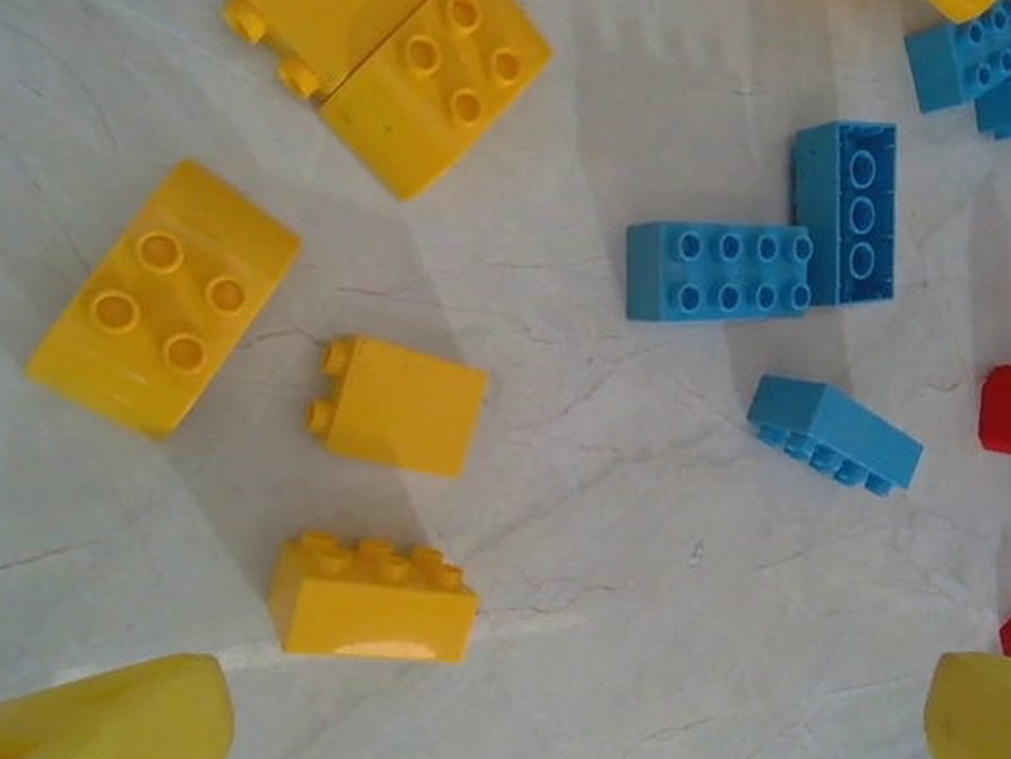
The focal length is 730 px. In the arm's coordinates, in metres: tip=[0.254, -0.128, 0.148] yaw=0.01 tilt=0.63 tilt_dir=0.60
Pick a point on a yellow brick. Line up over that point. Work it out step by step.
Yellow brick: at (371, 598)
Spot straight below the gripper: (334, 494)
Gap right in the image ≈ 0.001 m
Gap up in the image ≈ -0.020 m
Image right, in the arm's axes = (cos(yaw), sin(yaw)) = (cos(0.01), sin(0.01)) = (1.000, 0.010)
Image up, in the arm's axes = (-sin(yaw), cos(yaw)) = (-0.010, 1.000)
Move = gap right × image right + gap up × image up = 0.001 × (1.000, 0.010) + (-0.020) × (-0.010, 1.000) = (0.001, -0.020) m
New position = tip + move = (0.254, -0.128) + (0.001, -0.020) = (0.255, -0.148) m
Length of the move = √(0.001² + (-0.020)²) = 0.02002 m
Already lined up (within 0.02 m)? 0.02002 ≥ 0.02, so no
